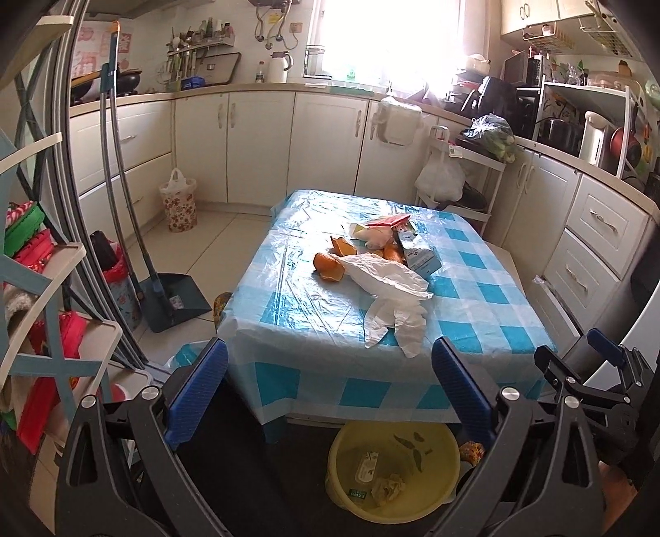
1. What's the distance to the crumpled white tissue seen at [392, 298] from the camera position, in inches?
12.4
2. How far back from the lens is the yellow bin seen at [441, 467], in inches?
12.1
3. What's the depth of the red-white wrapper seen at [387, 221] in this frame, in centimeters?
43.6
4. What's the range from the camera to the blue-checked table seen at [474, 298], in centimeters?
35.6
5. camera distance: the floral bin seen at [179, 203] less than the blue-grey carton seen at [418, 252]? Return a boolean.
False
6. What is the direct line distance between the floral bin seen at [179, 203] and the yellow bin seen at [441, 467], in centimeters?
143.3
